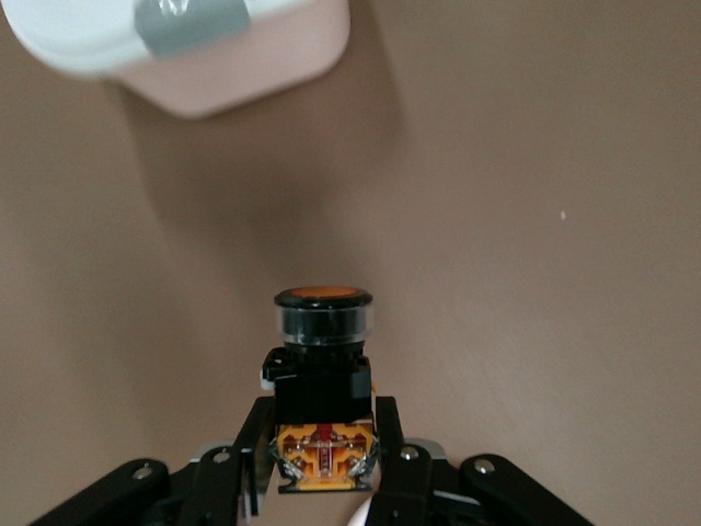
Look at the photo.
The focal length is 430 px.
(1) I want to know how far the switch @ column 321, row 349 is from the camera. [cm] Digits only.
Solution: 13.8
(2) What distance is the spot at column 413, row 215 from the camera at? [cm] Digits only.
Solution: 38.0
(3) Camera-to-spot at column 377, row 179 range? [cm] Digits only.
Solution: 38.6
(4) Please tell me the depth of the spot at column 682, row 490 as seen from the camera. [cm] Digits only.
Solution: 33.8
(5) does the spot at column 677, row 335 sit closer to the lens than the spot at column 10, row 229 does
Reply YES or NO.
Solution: YES
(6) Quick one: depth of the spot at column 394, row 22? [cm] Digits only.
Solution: 39.5
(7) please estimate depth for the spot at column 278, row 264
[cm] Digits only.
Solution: 39.0
